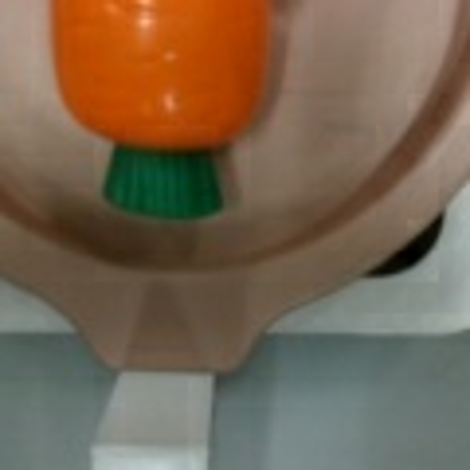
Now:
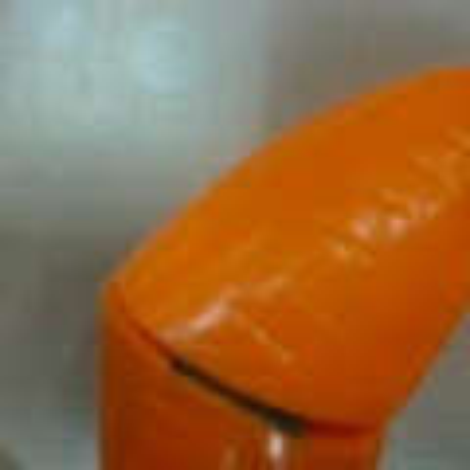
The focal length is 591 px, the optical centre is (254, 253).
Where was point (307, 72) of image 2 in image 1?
out of view
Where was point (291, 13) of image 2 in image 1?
out of view
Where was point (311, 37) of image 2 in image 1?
out of view
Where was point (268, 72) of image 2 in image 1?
out of view
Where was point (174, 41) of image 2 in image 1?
out of view
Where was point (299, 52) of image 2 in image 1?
out of view
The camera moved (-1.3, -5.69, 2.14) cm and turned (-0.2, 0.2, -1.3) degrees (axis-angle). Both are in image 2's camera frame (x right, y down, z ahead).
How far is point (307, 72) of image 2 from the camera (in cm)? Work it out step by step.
Match in image 1: out of view, so can't triangulate
Depth by eye ≈ 8.3 cm
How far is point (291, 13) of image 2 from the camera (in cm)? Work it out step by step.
Match in image 1: out of view, so can't triangulate
Depth by eye ≈ 8.2 cm
